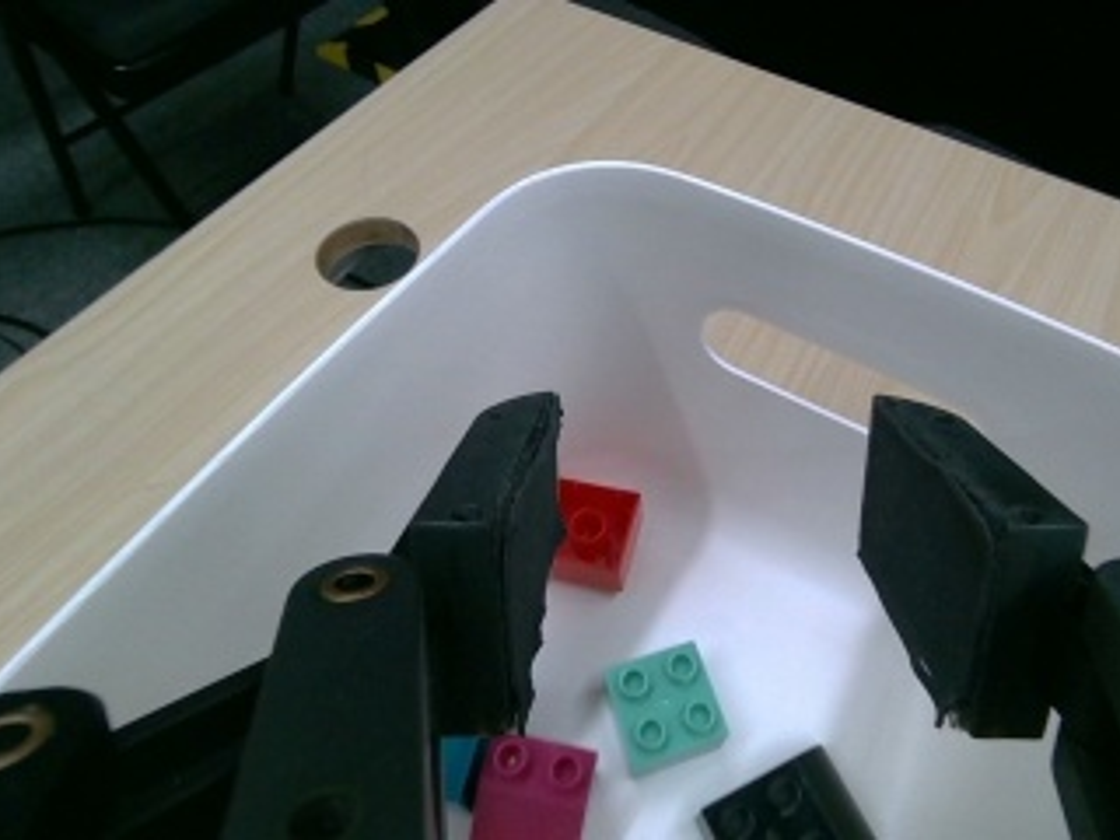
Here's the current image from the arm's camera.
Let me know the depth of the teal block. In centimetres, please. A rough figure will do. Say it as you would aloud.
=> twenty-four centimetres
For a 1 centimetre opening, is the teal block narrow enough? Yes or no?
=> no
Need the closer of the magenta brick at pixel 533,789 and the red brick at pixel 596,533 to the camera.
=> the magenta brick
From the magenta brick at pixel 533,789, how far is the red brick at pixel 596,533? In centimetres, please. A rough figure will do. Say it as you would aloud.
=> eight centimetres
